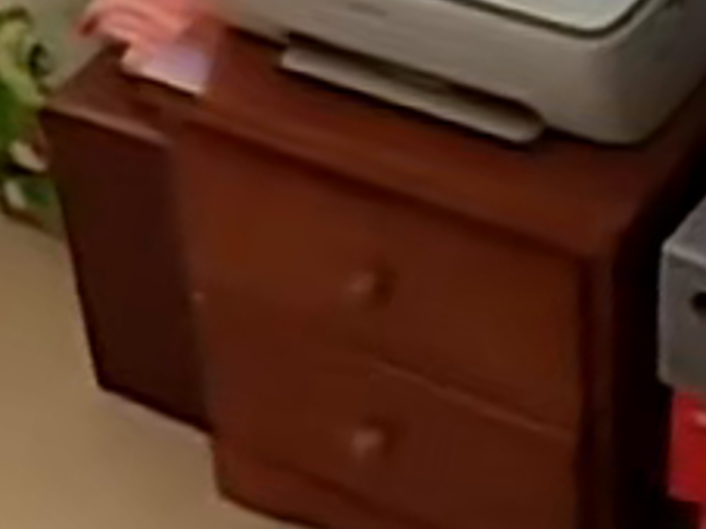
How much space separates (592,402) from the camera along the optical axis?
1527 millimetres

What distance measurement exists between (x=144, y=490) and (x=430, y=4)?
2.657 feet

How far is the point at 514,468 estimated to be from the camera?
1.673m

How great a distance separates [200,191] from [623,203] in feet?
1.139

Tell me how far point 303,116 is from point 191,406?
480mm

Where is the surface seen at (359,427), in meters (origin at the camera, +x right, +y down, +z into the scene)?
(0.005, 0.130, 1.742)

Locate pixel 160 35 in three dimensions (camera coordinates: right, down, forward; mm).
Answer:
(-158, -188, 1777)

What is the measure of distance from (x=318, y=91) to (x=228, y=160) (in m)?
0.085

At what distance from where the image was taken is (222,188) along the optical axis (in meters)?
1.632

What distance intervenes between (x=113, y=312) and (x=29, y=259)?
0.596 feet

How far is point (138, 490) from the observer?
7.022ft

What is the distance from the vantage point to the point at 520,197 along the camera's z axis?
5.006 feet

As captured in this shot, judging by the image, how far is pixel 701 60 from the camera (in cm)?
153.4

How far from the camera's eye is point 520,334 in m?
1.578

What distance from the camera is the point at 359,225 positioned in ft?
5.165

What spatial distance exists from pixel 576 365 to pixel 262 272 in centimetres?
27.5

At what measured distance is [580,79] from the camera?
1.491m

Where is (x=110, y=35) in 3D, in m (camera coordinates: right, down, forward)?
(-0.211, -0.199, 1.881)
